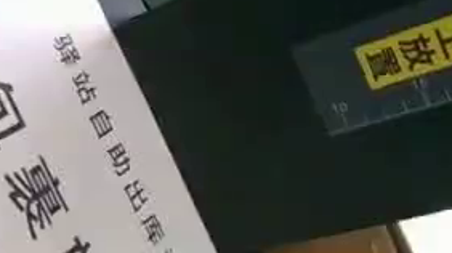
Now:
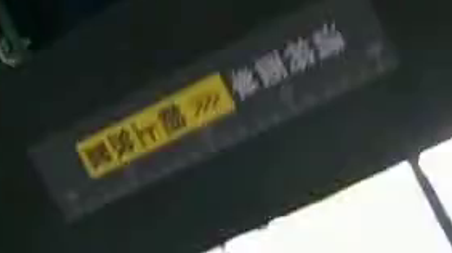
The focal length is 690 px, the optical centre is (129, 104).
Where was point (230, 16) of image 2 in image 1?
out of view
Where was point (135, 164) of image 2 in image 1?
[432, 78]
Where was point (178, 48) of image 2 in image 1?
out of view
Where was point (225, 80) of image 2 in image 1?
out of view
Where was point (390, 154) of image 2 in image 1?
out of view
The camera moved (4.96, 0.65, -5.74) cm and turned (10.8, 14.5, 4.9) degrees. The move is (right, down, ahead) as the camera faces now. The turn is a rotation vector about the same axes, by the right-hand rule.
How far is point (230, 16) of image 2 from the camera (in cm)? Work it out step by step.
In image 1: out of view, so can't triangulate
Depth ≈ 34.5 cm
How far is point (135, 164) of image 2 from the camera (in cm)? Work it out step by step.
In image 1: (432, 78)
Lens distortion: small
Without the rotation = (432, 78) rotated by (-10.8, -14.5, -4.9) degrees = (244, 189)
Shift in x = 244 - 135 = 109 px
Pixels from centre = 244 - 129 = 115 px
Depth = (focal length · move right - pixels from centre · move ahead) / shift = (690 · 4.96 - 115 · (-5.74)) / 109 = (3422.4 - (-660.1)) / 109 = 4082.5 / 109 = 37.5 cm
